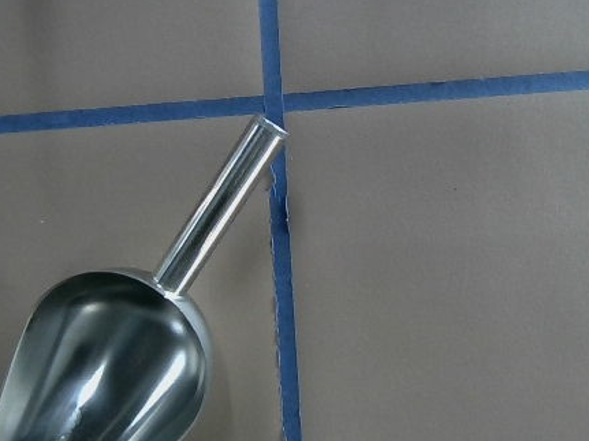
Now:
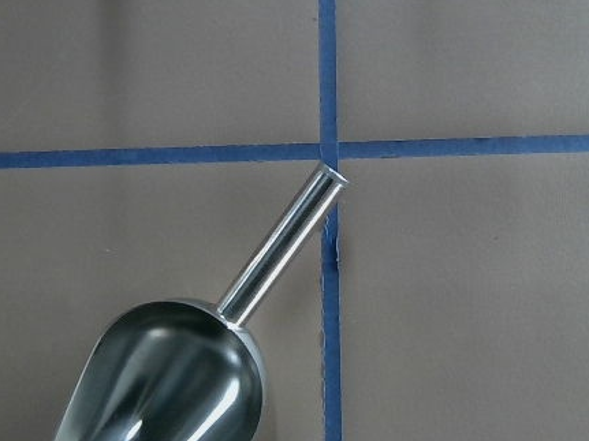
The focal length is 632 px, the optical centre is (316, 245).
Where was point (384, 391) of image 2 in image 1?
[343, 356]
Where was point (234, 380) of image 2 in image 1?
[180, 350]
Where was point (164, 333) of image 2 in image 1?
[99, 306]
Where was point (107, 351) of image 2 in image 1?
[40, 327]
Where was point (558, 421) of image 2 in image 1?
[527, 379]
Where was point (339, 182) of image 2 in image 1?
[278, 135]
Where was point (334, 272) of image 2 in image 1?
[284, 233]
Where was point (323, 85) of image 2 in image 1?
[264, 32]
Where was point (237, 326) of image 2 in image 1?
[176, 295]
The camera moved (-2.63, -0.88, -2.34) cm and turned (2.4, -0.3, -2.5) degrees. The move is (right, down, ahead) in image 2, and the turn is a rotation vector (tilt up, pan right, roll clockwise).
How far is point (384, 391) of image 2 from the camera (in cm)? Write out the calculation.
Same point in image 1: (343, 356)
Lens distortion: small
With the camera's turn undone = (343, 356) rotated by (-2.4, 0.3, 2.5) degrees = (341, 385)
Disparity in x = 341 - 384 = -43 px
Pixels from centre = 341 - 316 = 25 px
Depth = (focal length * move right - pixels from centre * move ahead) / disparity = (632 * (-2.63) - 25 * (-2.34)) / (-43) = (-1662.16 - (-58.5)) / (-43) = -1603.66 / (-43) = 37.3 cm
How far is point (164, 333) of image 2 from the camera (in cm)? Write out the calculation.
Same point in image 1: (99, 306)
Lens distortion: small
With the camera's turn undone = (99, 306) rotated by (-2.4, 0.3, 2.5) degrees = (99, 323)
Disparity in x = 99 - 164 = -65 px
Pixels from centre = 99 - 316 = -217 px
Depth = (focal length * move right - pixels from centre * move ahead) / disparity = (632 * (-2.63) - (-217) * (-2.34)) / (-65) = (-1662.16 - 507.78) / (-65) = -2169.94 / (-65) = 33.4 cm
